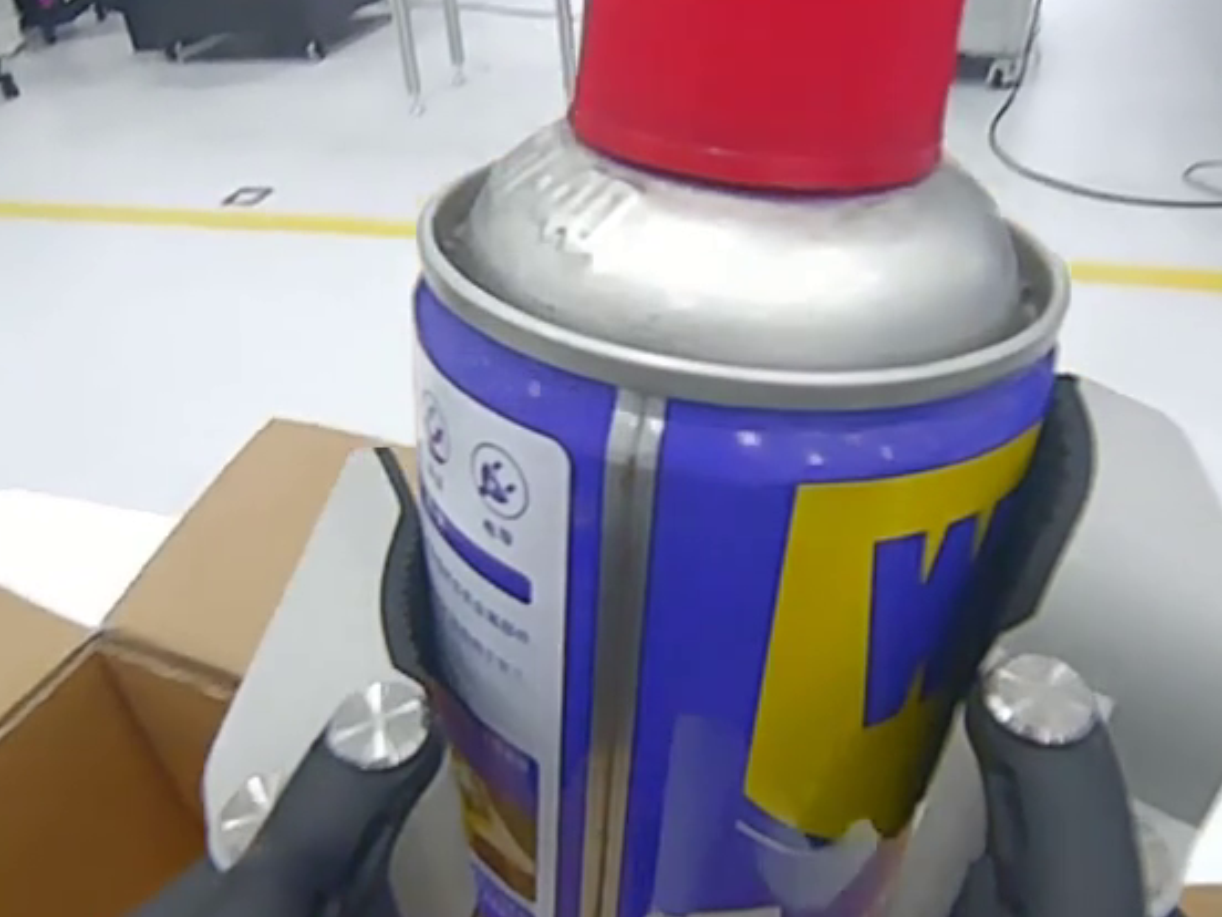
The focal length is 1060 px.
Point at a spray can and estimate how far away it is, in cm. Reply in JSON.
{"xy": [733, 357], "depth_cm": 8.3}
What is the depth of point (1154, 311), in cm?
209.8
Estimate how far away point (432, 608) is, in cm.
11.0
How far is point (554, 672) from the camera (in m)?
0.10
